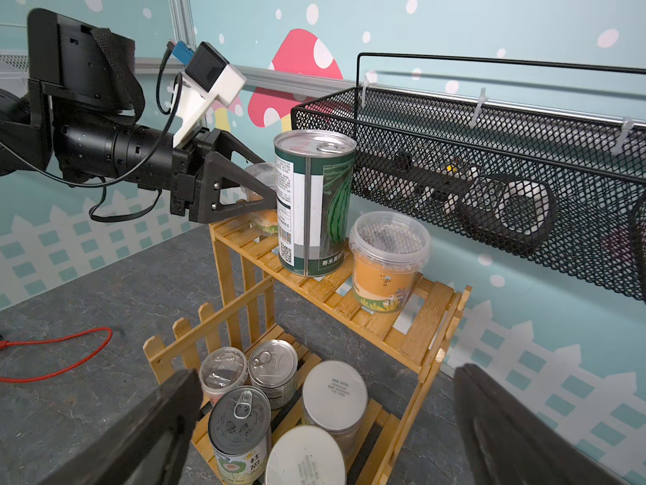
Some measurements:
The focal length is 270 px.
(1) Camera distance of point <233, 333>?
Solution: 0.461 meters
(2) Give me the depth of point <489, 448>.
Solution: 0.081 meters
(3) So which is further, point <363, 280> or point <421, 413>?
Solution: Point <421, 413>
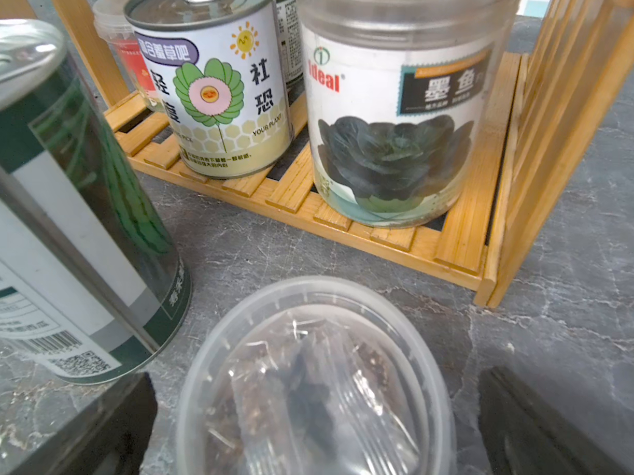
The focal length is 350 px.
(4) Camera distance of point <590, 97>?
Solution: 0.090 meters
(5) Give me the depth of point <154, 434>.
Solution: 0.150 meters
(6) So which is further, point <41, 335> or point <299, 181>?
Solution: Point <299, 181>
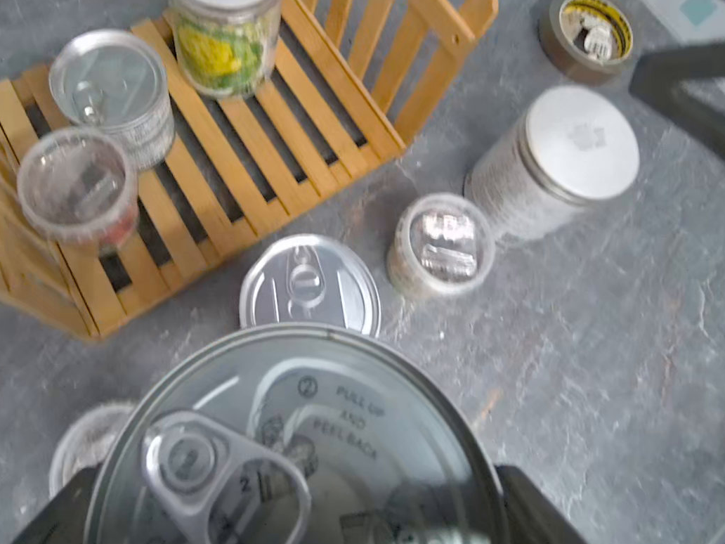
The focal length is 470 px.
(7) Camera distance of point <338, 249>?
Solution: 0.261 meters
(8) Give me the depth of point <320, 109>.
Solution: 0.394 meters
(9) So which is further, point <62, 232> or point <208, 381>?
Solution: Point <62, 232>
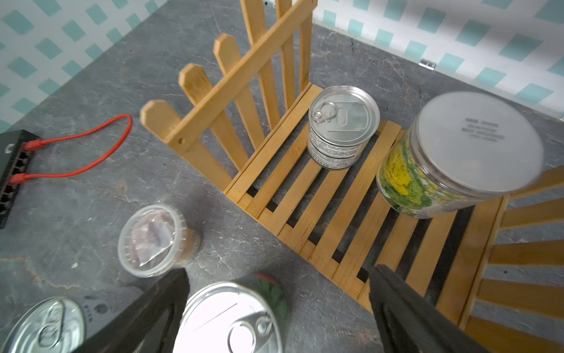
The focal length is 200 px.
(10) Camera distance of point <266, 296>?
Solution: 0.142 meters
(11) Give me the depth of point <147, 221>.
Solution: 0.220 meters
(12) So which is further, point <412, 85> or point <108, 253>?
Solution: Point <412, 85>
